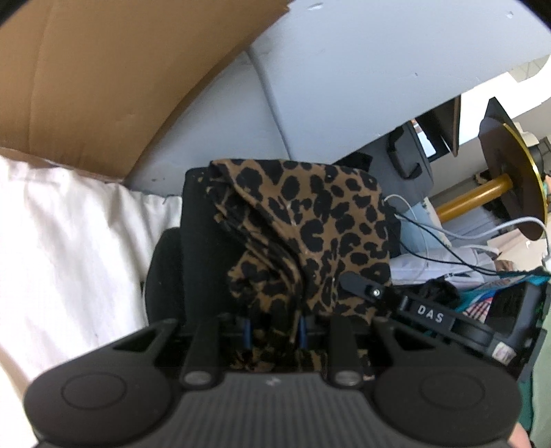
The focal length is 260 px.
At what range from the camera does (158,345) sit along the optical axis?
0.074 m

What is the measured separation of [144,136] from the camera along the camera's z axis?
7.24 inches

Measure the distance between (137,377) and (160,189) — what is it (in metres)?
0.232

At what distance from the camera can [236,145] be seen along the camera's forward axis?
254 mm

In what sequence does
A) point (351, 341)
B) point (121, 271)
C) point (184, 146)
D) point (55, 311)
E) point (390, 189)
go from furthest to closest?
point (390, 189)
point (184, 146)
point (121, 271)
point (55, 311)
point (351, 341)

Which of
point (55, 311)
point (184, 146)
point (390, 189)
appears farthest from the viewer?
point (390, 189)

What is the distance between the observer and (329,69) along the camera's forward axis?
0.587 ft

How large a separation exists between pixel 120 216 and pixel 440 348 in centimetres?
20.8

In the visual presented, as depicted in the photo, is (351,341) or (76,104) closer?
(351,341)

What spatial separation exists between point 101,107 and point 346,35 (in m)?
0.198

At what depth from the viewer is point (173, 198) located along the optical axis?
23.7 centimetres

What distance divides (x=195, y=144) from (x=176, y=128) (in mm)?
30

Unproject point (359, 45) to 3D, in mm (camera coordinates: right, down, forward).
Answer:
(72, -165, 155)

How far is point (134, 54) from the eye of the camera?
4.36 inches

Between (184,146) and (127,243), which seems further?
(184,146)

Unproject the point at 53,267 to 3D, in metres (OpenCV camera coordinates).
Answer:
(-0.146, 0.014, 0.126)

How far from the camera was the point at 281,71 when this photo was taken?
0.183 meters

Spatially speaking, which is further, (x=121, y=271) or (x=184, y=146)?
(x=184, y=146)

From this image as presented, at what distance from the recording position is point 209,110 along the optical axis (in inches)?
8.12

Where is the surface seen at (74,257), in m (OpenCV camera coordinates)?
(-0.135, 0.007, 0.138)

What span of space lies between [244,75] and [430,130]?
0.562 meters

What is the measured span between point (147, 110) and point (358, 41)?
0.579ft

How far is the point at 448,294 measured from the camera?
0.867 feet
